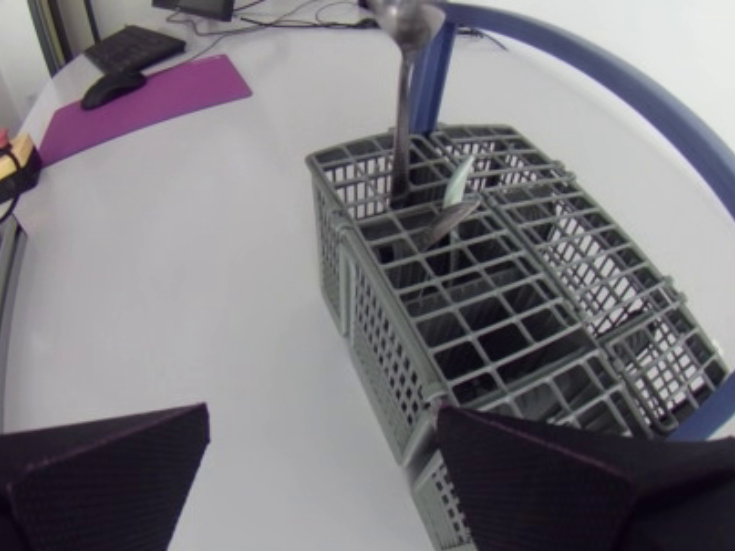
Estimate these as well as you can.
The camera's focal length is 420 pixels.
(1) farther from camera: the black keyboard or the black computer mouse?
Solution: the black keyboard
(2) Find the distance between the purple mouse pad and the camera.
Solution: 58.5 centimeters
